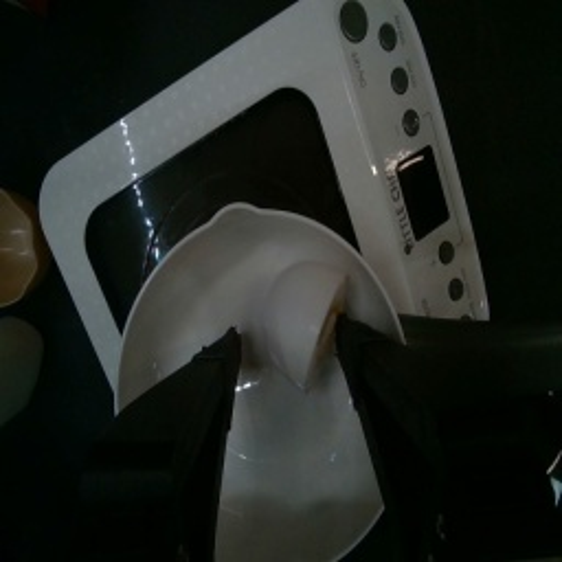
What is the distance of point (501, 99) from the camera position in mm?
172

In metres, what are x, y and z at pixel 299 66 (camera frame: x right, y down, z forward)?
(0.007, -0.068, 0.142)

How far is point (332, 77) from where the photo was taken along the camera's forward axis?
14.4 cm

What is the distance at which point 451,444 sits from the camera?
0.233ft

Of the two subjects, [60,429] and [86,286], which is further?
[60,429]

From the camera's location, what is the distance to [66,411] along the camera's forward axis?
0.656 feet

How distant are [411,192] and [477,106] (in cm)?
5.6

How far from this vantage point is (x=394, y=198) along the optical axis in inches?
6.08

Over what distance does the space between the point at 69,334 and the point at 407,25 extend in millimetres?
209

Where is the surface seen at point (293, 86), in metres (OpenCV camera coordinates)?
(0.005, -0.062, 0.143)

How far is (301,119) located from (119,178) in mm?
82

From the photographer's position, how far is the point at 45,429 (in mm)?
202

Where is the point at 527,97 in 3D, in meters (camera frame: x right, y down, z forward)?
(0.124, -0.070, 0.172)

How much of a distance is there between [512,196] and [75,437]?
0.874 ft

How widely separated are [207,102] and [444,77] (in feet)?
0.385

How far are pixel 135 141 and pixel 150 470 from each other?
11.1cm

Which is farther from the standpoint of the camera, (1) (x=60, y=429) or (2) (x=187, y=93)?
(1) (x=60, y=429)

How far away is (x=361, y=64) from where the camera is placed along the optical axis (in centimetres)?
14.6

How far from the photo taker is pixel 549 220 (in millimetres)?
182

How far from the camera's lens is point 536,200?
180 millimetres
